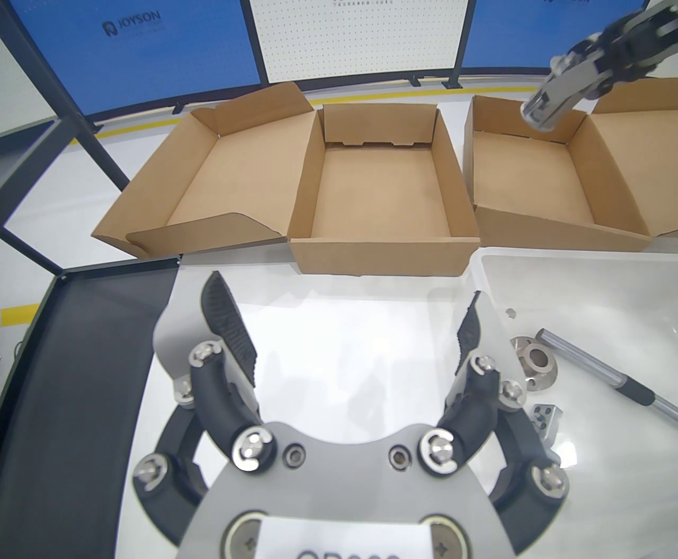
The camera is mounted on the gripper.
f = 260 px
Q: Of pixel (319, 552) and pixel (149, 199), which sits deeper in the scene?
A: pixel (149, 199)
Q: Is pixel (115, 380) nearer than 10 cm to the camera or not? Reply YES or NO.
A: NO
Q: How far is pixel (509, 396) from me, looking through this camera? No need to be exact.
A: 8 cm
Q: Find the distance between pixel (248, 287) and the camera. No need to be exact.
A: 33 cm
Q: How far off is pixel (378, 382) from whoever took this picture? No need to be exact.
A: 26 cm
Q: camera to pixel (122, 380) distance pls
No need to be exact.
A: 29 cm
Q: Give me the direct distance from pixel (248, 287) to pixel (509, 396). No need to be exact.
A: 31 cm
